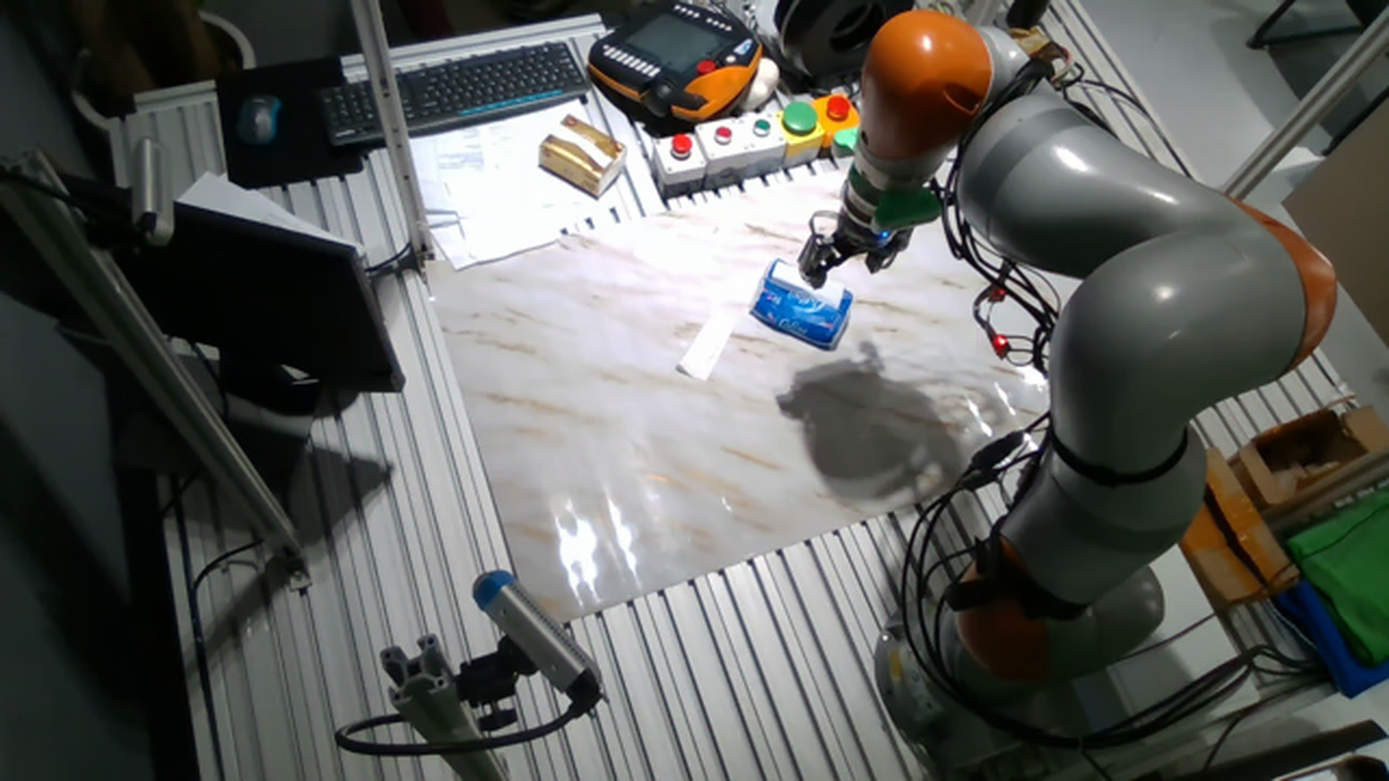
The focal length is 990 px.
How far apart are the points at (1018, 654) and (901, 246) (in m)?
0.565
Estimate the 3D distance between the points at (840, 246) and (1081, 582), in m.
0.528
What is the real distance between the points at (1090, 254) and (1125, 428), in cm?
17.2
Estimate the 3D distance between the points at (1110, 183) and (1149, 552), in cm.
32.1
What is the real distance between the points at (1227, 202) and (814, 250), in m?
0.531
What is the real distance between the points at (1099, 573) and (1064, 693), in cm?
17.4
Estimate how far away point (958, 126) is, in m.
0.996
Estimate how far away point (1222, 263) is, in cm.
71.6
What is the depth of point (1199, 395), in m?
0.722
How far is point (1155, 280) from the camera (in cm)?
71.2
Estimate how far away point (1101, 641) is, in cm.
95.6
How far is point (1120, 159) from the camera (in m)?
0.820
